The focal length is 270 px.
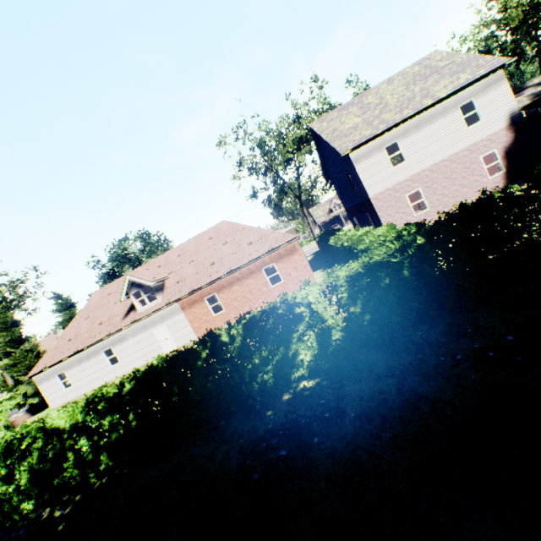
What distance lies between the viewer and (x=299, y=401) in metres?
6.48

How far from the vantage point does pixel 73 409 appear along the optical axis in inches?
278

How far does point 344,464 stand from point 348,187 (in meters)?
21.3

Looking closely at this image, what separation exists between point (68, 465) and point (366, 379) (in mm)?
8041

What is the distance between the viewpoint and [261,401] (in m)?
7.39

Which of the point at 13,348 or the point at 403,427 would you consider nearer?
the point at 403,427

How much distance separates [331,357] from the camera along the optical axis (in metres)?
7.05

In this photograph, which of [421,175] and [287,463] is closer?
[287,463]

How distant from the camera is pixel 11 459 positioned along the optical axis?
7.37 meters

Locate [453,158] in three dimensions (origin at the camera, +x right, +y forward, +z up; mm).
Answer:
(11914, 17609, 7291)

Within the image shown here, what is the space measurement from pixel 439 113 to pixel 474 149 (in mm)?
3198

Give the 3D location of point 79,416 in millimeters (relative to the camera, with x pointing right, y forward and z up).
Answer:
(-5040, 7121, -3839)

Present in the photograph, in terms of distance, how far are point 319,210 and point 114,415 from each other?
2538 inches

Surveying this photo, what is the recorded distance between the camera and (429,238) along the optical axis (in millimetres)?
6590

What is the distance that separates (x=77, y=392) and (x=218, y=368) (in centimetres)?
2329

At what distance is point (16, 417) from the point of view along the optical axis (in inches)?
946

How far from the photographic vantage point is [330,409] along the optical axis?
5.63 metres

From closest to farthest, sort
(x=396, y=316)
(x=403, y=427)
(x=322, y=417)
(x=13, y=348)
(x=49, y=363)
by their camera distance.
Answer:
(x=403, y=427), (x=322, y=417), (x=396, y=316), (x=49, y=363), (x=13, y=348)

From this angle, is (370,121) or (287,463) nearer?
(287,463)

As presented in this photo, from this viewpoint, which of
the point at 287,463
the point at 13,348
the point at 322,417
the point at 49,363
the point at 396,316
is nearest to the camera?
the point at 287,463

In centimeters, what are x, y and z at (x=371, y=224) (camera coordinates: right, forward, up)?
(806, 2158, 368)

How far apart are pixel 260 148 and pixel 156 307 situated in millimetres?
20167

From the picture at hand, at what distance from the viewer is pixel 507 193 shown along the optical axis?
647cm
